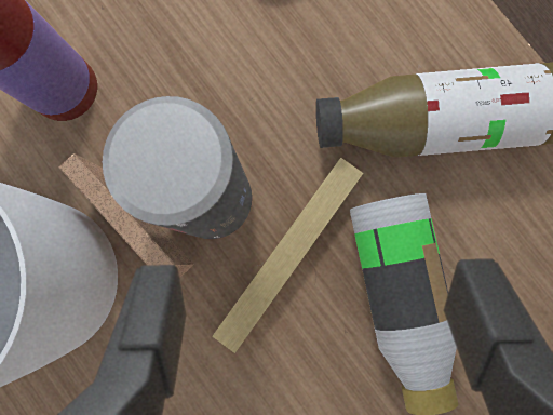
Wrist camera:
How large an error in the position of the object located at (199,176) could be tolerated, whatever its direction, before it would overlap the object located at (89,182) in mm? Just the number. 11
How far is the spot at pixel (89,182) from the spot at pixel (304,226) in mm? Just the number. 129
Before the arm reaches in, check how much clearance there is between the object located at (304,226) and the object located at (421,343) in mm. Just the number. 7
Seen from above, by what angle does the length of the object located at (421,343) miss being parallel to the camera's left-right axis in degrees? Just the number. 79
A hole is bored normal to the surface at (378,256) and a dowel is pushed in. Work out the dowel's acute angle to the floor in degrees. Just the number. 48
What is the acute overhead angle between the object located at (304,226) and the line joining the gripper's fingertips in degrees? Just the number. 53
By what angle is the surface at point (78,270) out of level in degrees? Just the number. 89
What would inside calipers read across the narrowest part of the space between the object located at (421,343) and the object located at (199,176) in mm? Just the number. 61
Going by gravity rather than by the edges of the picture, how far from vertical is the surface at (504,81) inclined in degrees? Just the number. 68
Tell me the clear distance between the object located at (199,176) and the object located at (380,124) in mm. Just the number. 49
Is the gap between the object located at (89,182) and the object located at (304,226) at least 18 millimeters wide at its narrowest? yes
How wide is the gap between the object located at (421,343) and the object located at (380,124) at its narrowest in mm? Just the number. 25
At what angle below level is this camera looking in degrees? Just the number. 84
